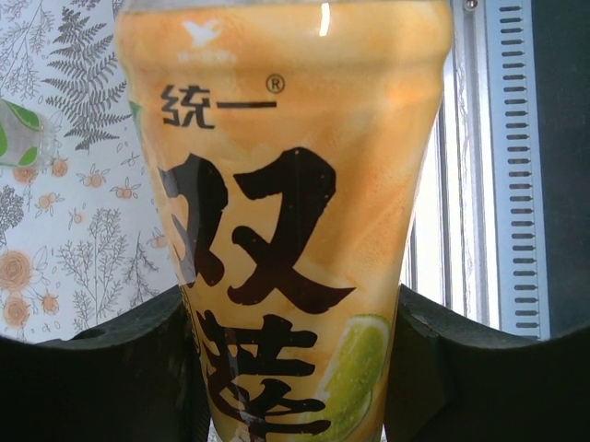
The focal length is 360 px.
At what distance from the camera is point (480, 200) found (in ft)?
1.057

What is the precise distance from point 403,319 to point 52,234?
39.0cm

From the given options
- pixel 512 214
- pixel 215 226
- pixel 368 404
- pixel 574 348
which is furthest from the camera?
pixel 512 214

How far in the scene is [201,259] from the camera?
2.66 inches

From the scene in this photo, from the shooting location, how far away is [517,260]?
315 mm

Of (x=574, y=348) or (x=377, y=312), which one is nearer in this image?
(x=574, y=348)

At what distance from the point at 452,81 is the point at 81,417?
14.53 inches

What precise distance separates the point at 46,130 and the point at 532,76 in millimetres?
479

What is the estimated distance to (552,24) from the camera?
32.6 centimetres

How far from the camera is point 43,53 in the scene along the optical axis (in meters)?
0.381

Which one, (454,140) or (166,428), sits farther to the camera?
(454,140)

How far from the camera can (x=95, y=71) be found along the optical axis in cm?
37.3

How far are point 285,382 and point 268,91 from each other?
5.7 cm

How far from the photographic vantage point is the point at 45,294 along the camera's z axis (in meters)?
0.362

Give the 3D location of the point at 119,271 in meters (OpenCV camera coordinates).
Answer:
(-0.170, 0.049, 0.355)

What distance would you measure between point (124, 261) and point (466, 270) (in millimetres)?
323

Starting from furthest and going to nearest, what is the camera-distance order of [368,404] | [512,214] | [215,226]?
[512,214] > [368,404] > [215,226]

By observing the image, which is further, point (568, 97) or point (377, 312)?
point (568, 97)

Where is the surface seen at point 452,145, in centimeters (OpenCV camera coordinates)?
(14.7, -6.9, 32.8)

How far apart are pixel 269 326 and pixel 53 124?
16.18 inches

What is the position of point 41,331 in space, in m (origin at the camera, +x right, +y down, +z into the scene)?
(-0.253, 0.110, 0.360)

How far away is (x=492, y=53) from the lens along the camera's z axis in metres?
0.329

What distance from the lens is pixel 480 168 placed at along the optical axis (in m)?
0.324
